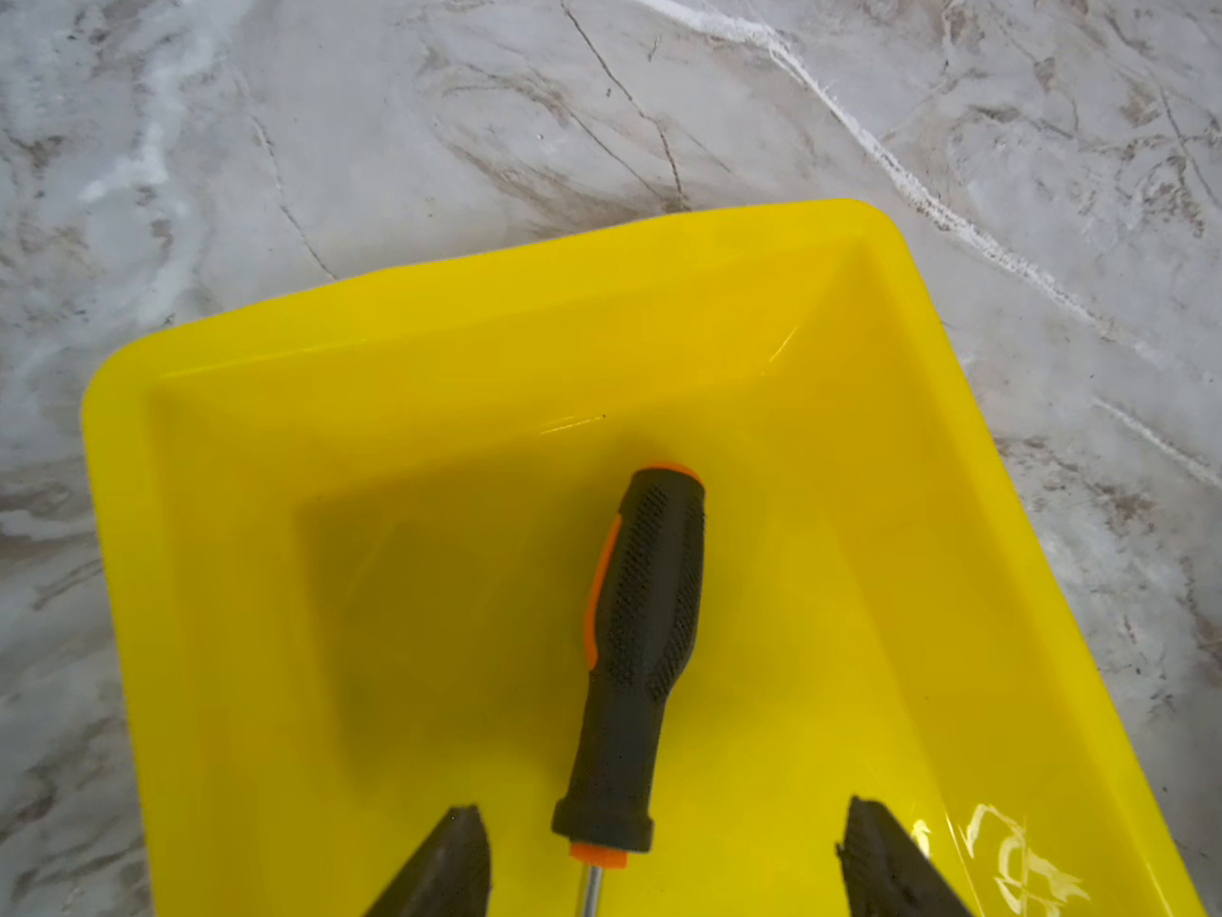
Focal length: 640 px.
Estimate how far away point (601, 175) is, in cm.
24.3
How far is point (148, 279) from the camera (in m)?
0.20
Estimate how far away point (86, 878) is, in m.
0.16
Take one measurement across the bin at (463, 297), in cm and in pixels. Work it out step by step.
Physical size ≈ 17.8 cm
Opposite edges: (132, 741), (1066, 604)
Size in pixels = √((1066 − 132)² + (741 − 604)²) = 944 px
